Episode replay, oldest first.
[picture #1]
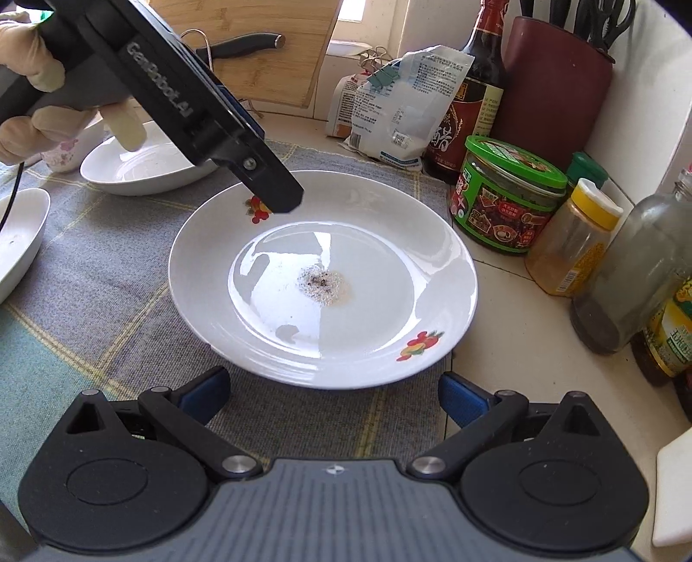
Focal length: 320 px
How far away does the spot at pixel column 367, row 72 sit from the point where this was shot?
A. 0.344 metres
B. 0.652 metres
A. 0.344 metres
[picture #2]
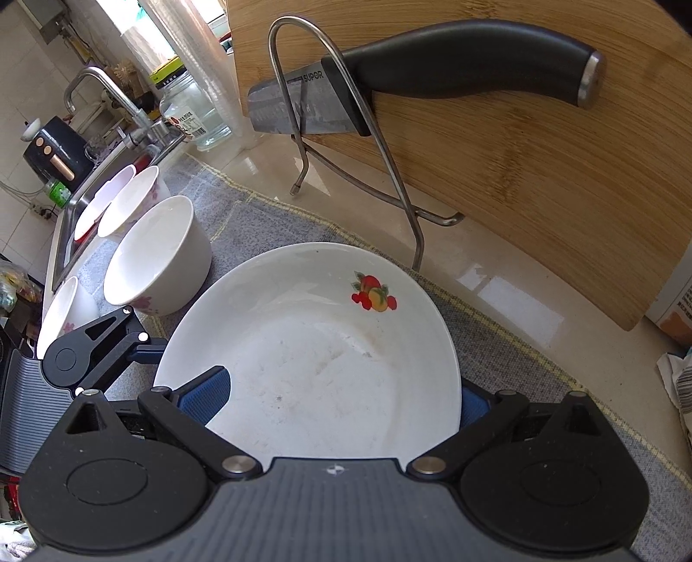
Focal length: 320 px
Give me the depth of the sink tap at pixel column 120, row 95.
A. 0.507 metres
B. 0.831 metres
A. 0.507 metres
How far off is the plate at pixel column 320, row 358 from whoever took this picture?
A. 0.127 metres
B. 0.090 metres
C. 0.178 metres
C. 0.178 metres
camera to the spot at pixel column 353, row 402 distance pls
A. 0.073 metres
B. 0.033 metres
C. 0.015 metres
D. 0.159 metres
D. 0.159 metres
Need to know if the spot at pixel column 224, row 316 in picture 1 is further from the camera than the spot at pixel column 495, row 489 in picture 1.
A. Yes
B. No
A. Yes
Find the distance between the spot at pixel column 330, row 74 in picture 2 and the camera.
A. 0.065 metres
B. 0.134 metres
B. 0.134 metres
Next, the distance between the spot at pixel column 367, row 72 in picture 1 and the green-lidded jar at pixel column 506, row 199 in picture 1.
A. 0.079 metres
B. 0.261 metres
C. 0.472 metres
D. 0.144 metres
B. 0.261 metres
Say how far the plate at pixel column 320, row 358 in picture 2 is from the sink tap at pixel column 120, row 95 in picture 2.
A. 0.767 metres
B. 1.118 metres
A. 0.767 metres
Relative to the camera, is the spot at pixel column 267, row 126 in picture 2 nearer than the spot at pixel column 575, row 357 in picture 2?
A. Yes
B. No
B. No
